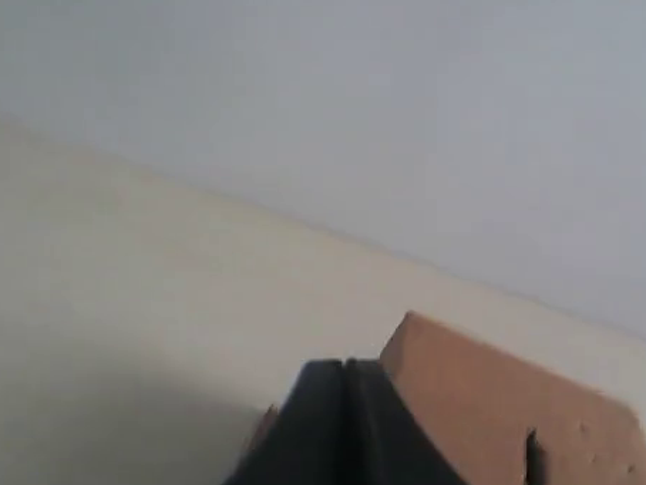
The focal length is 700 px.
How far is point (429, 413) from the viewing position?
12.19 inches

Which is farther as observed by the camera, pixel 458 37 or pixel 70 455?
pixel 458 37

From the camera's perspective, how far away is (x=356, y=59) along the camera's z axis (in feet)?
2.007

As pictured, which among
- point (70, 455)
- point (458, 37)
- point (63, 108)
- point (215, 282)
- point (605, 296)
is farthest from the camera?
point (605, 296)

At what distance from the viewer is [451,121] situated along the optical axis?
634 mm

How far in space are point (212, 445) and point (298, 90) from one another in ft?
1.131

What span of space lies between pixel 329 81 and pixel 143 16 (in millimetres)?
170

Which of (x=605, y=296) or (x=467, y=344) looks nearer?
(x=467, y=344)

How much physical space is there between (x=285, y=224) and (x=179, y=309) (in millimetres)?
205

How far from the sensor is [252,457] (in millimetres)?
85

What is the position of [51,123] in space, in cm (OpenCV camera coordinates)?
(-25.4, -11.2, 66.5)

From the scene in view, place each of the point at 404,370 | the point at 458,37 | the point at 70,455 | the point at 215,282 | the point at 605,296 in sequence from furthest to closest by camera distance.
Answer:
the point at 605,296 > the point at 458,37 > the point at 215,282 > the point at 70,455 > the point at 404,370

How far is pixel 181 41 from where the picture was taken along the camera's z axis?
0.617 meters

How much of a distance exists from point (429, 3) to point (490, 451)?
1.334ft

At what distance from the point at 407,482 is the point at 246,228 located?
57.4 centimetres

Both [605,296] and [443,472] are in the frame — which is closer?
[443,472]

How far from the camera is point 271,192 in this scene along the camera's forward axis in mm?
683

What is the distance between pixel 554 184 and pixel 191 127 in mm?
346

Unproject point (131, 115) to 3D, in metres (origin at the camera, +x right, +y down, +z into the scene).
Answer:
(-0.178, -0.118, 0.656)

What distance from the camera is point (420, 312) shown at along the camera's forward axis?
61.9 centimetres

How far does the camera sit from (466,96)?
62.1cm

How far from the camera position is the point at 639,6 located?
573 millimetres

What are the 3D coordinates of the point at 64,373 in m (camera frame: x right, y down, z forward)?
(-0.147, 0.074, 0.408)
